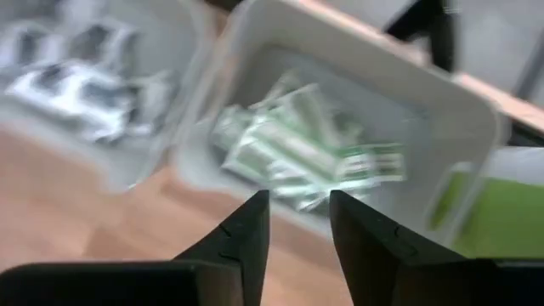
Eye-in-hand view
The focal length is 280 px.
<question>How far sideways must you move the gripper to be aligned with the green-white strip sachet at (x=388, y=151), in mm?</question>
<answer>89 mm to the right</answer>
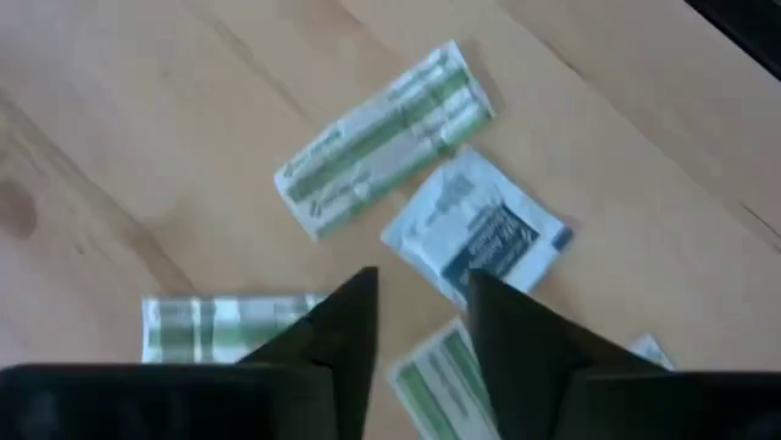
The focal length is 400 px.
<question>How far sideways must you move the gripper to be aligned with the green-striped strip at (x=386, y=128), in mm?</question>
<answer>13 mm to the left</answer>
